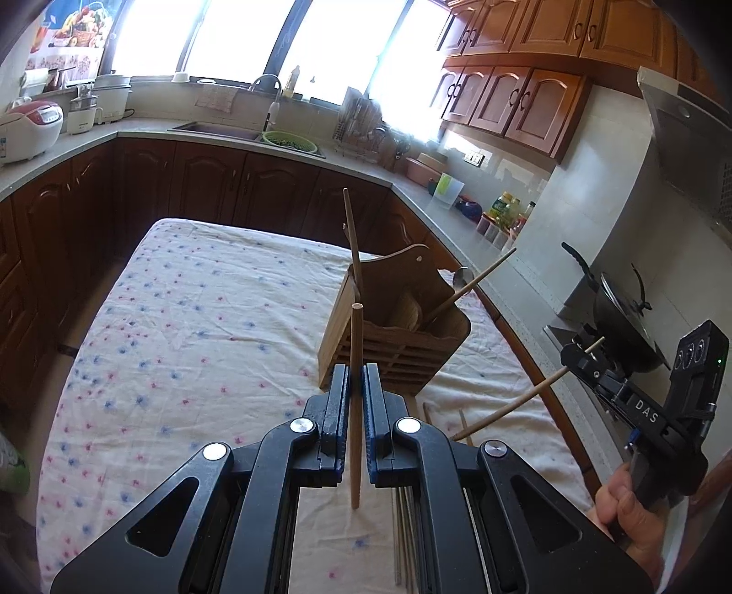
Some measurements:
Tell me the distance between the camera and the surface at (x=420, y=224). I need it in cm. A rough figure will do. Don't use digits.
one hundred five centimetres
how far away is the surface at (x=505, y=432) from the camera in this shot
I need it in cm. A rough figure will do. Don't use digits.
thirty-seven centimetres
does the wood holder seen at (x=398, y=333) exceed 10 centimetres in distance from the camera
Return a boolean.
true
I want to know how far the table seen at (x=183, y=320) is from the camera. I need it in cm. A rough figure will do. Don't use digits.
thirty-two centimetres
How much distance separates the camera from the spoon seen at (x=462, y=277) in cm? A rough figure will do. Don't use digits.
thirty-three centimetres
